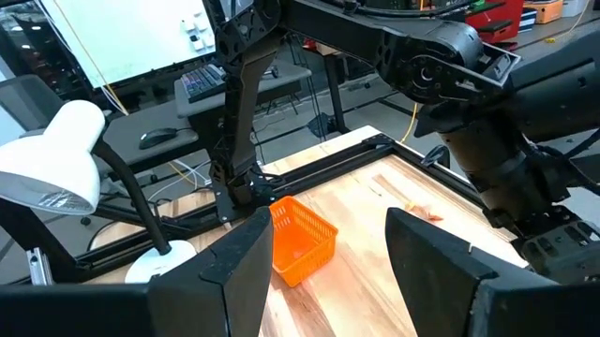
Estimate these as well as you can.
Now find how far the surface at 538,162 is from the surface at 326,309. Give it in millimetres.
317 millimetres

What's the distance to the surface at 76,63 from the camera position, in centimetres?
252.5 centimetres

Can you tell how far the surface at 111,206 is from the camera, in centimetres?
55.5 centimetres

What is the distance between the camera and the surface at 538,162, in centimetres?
25.7 centimetres

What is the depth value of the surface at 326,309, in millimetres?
429 millimetres

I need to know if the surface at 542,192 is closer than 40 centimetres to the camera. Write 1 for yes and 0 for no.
1

